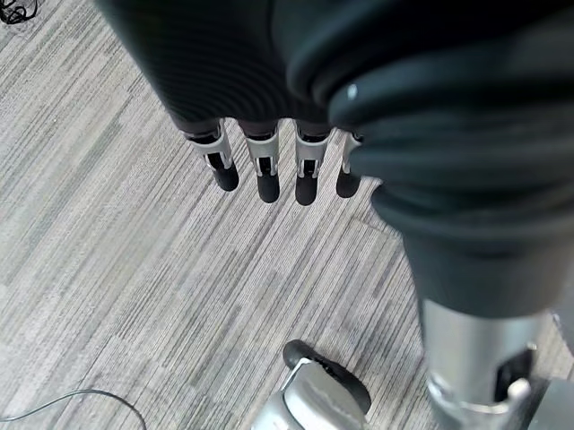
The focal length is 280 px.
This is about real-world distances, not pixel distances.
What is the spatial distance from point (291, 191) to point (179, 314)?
1.174 feet

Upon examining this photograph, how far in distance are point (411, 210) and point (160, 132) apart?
0.742m

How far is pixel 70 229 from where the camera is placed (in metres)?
0.648

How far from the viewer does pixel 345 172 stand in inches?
5.51

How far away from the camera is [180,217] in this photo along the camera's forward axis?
63.5 centimetres

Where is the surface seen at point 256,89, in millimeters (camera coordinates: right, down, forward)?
(-9, -35, 70)

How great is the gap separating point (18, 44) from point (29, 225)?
527 mm

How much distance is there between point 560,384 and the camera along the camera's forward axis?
0.488m

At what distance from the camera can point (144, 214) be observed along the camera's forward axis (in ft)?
2.104

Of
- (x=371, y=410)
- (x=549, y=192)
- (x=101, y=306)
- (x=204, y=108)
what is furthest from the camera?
(x=101, y=306)

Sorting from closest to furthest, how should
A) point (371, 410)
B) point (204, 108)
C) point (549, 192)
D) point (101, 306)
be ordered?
point (549, 192) → point (204, 108) → point (371, 410) → point (101, 306)

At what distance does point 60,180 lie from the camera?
2.204 feet

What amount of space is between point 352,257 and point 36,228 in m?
0.730

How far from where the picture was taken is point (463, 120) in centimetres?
4.7

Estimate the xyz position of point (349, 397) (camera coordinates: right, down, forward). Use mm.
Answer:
(54, 161, 271)

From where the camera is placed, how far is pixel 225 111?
8.1 cm

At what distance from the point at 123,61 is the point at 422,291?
3.004 feet

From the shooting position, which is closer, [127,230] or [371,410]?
[371,410]

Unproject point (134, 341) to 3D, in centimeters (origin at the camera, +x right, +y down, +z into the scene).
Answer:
(-33.2, 23.3, 59.1)

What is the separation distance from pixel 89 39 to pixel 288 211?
28.01 inches

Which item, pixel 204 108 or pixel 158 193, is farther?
pixel 158 193

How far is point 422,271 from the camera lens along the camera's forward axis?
6.8 cm

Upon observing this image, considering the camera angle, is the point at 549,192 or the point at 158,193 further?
the point at 158,193
